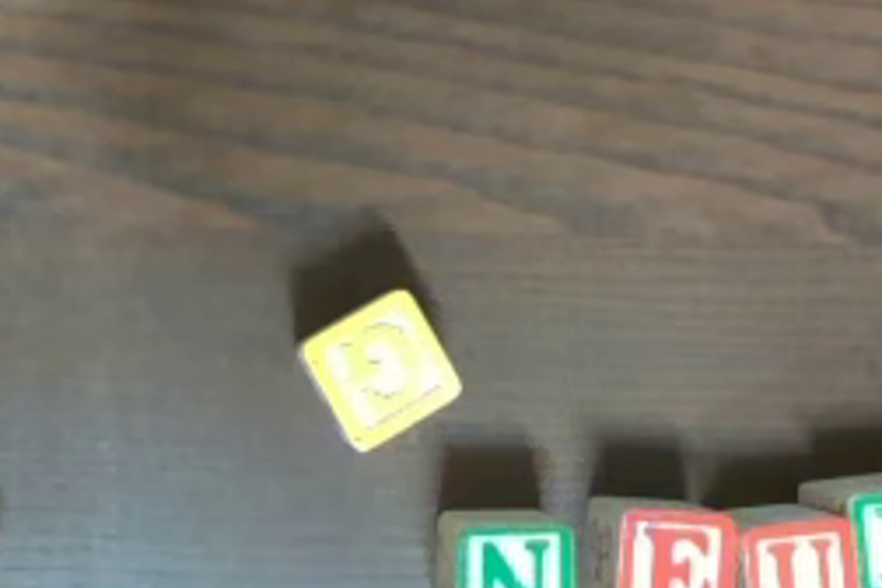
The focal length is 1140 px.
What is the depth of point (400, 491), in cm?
30.5
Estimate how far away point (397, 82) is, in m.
0.322
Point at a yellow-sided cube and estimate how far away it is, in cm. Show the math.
Position in the image: (376, 362)
Endpoints: (349, 315), (412, 424)
Size in pixels = sqrt((412 - 349)^2 + (424 - 315)^2) = 126 px
True size ≈ 3.1 cm
Depth = focal length * true size / size in pixels = 1140 * 3.1 / 126 = 28.0 cm
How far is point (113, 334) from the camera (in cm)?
29.7
